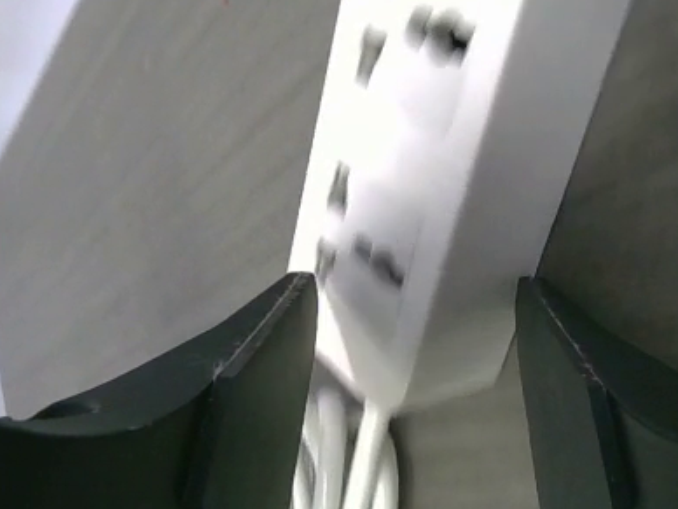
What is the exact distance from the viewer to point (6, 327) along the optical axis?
1.929 ft

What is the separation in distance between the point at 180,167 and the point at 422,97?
18.0 cm

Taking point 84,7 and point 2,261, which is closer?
point 84,7

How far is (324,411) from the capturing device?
20.2 centimetres

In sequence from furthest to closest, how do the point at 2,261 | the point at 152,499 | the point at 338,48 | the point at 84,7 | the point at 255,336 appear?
the point at 2,261
the point at 84,7
the point at 338,48
the point at 255,336
the point at 152,499

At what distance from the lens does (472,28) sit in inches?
4.55

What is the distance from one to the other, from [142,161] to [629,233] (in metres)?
0.25

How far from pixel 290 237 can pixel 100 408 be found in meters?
0.15

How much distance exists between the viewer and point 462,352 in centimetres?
14.8

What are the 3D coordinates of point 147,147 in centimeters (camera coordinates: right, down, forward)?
(-8.4, -4.8, 31.6)

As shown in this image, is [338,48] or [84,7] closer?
[338,48]

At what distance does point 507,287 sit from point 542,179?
0.084 ft

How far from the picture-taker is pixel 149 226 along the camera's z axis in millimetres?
324

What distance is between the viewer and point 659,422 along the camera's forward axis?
0.07 metres

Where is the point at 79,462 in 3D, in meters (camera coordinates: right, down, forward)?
(-0.019, 0.015, 0.054)

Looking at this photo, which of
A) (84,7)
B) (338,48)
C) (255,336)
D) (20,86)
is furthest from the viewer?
(20,86)

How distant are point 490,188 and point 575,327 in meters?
0.03

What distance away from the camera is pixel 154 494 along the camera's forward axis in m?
0.07

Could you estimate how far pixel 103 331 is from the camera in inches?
15.42

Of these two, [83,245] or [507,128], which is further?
[83,245]

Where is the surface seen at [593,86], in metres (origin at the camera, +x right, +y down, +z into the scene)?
(0.049, -0.032, 0.125)

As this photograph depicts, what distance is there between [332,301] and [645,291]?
69 mm

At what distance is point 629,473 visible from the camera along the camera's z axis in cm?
6.6
